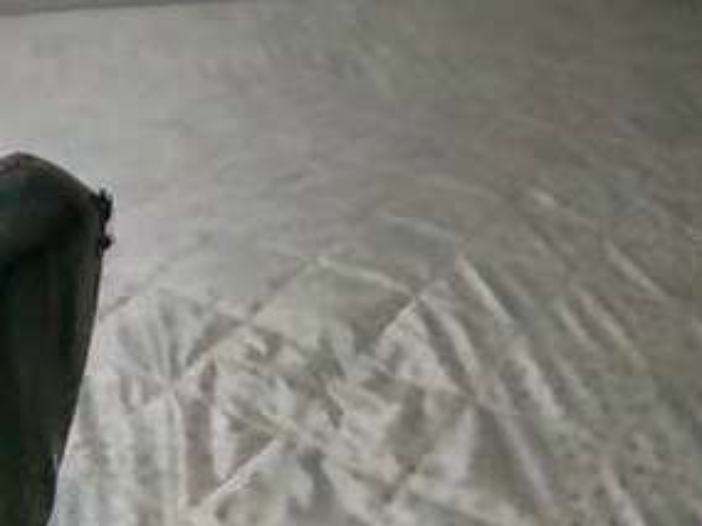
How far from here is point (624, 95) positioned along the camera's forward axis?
1.183 meters

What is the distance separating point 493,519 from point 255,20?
0.933m

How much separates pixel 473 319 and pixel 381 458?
0.556ft

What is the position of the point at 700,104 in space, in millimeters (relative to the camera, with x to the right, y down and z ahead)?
(402, -183, 1159)

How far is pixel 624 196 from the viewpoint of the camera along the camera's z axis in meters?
0.973

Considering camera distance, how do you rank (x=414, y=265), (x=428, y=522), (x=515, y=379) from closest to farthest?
(x=428, y=522) < (x=515, y=379) < (x=414, y=265)

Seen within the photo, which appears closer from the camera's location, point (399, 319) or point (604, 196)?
point (399, 319)

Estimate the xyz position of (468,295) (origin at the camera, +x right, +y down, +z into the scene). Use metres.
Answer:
(0.095, 0.025, 0.832)

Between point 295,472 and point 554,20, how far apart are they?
933 millimetres

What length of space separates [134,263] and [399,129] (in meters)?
0.361

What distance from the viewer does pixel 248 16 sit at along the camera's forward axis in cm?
140.1

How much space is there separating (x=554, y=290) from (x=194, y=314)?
0.962 feet

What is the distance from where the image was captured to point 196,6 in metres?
1.441

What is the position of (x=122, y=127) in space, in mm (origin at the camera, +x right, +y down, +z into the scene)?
(-250, -148, 1090)

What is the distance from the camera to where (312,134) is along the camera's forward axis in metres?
1.083

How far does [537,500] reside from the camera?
64.5cm

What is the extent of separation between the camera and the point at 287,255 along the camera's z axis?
2.890ft

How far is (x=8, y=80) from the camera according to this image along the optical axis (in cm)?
120.1

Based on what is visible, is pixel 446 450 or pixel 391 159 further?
pixel 391 159

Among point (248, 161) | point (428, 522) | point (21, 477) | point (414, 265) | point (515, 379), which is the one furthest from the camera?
point (248, 161)

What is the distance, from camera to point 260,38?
1.334 metres

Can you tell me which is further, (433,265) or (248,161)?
(248,161)

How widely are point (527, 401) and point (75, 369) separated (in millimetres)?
651
